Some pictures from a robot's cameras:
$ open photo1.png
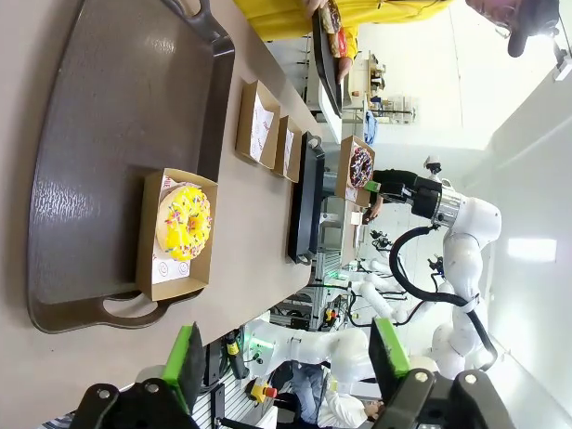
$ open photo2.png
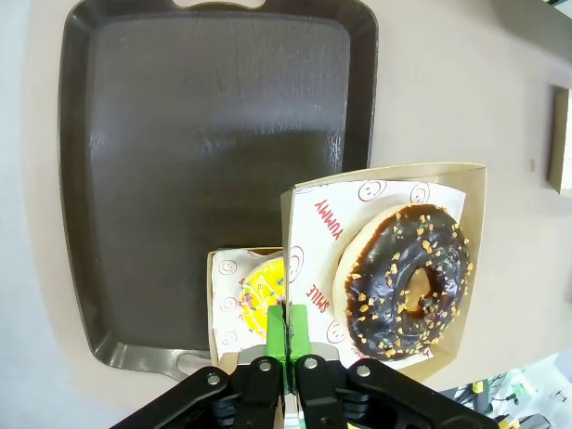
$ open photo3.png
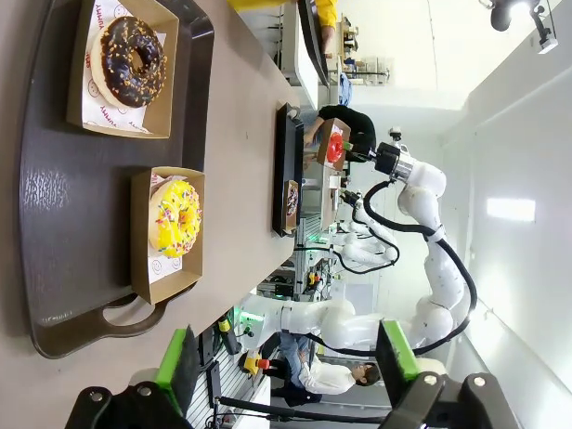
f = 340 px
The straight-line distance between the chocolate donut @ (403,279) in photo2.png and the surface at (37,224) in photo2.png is 0.4 m.
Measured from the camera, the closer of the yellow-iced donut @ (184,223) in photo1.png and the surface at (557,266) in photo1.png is the yellow-iced donut @ (184,223) in photo1.png.
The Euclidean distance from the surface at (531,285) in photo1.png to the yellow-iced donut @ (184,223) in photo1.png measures 3.4 m.
